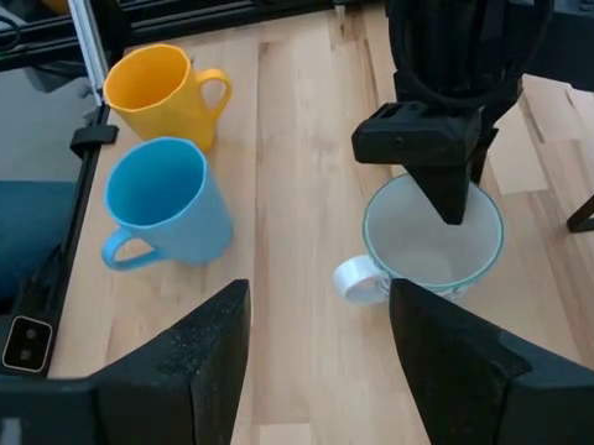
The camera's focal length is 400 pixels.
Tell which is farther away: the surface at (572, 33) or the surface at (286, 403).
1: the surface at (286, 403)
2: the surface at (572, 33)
1
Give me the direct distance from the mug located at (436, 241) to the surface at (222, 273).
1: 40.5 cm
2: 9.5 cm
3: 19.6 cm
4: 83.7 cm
3
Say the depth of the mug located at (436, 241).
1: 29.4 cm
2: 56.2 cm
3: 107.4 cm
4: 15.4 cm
1
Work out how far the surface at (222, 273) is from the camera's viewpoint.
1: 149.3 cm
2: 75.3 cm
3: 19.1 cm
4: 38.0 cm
4
